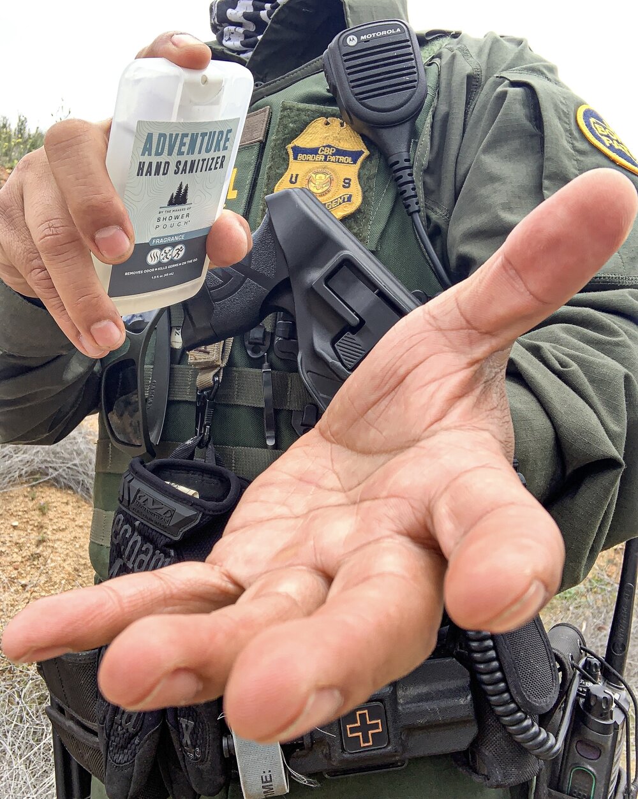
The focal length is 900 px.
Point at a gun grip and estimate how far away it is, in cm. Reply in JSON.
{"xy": [236, 293], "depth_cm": 57.2}
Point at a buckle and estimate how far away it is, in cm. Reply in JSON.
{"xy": [206, 410], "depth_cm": 61.3}
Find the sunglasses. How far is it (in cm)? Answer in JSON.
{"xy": [138, 387], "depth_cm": 62.4}
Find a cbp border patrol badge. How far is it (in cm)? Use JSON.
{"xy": [327, 164], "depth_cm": 63.6}
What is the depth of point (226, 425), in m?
0.63
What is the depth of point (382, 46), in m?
0.61
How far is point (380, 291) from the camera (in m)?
0.55
